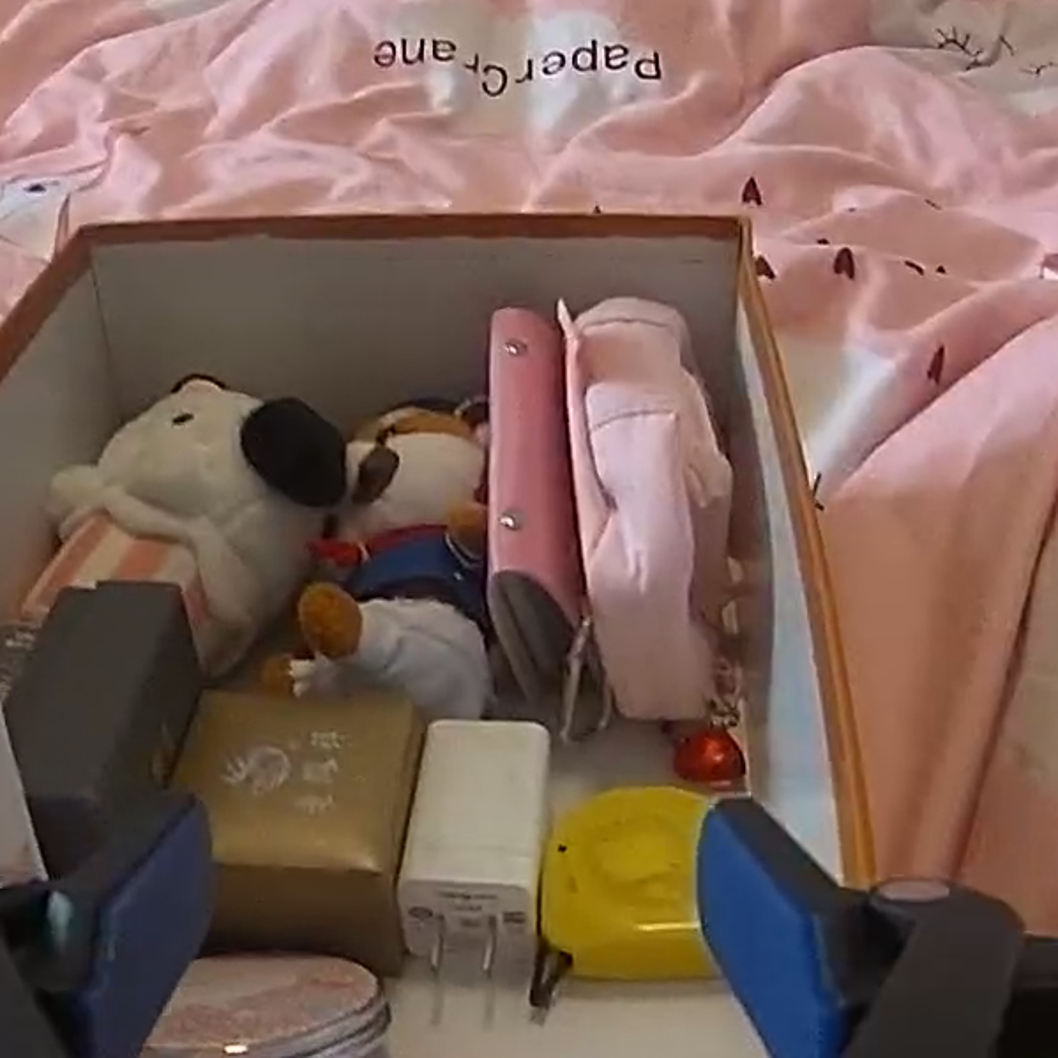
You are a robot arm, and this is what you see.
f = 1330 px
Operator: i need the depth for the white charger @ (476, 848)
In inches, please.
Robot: About 12.1 in from the camera.
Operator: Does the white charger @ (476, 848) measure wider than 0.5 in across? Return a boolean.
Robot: True
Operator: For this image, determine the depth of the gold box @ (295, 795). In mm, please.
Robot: Its depth is about 308 mm.
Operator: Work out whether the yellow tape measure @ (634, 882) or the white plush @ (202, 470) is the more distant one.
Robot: The white plush, by depth.
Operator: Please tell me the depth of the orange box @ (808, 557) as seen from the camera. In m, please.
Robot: 0.275 m or so.
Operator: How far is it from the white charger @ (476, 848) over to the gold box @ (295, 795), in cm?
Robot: They're about 4.4 cm apart.
